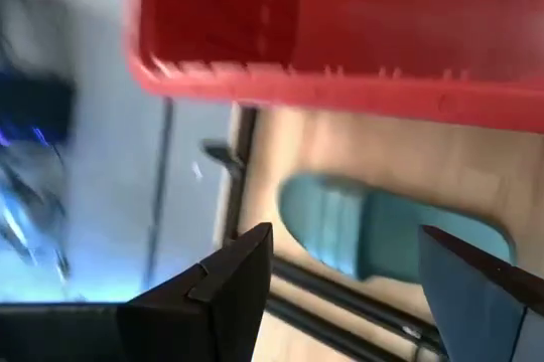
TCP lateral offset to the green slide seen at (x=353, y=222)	Right by 23 mm.
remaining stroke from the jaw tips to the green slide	217 mm.
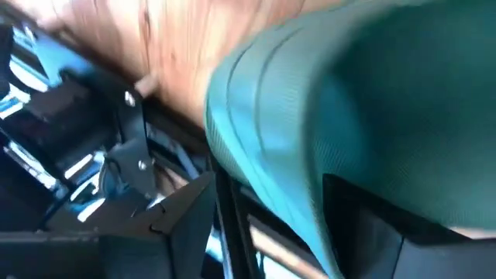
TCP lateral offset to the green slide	Right by 37 mm.
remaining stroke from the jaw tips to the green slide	20 mm.
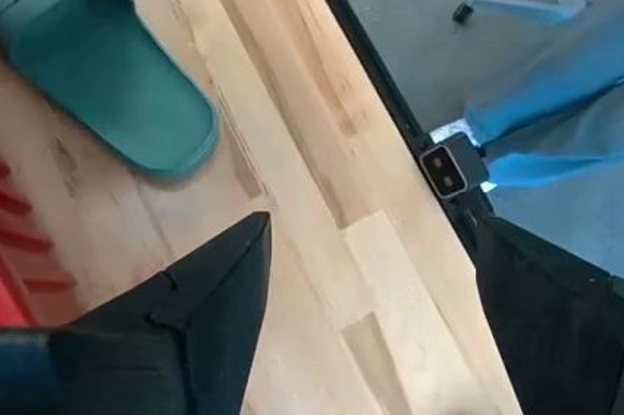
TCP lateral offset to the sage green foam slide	Left by 213 mm.
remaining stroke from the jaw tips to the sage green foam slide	270 mm.
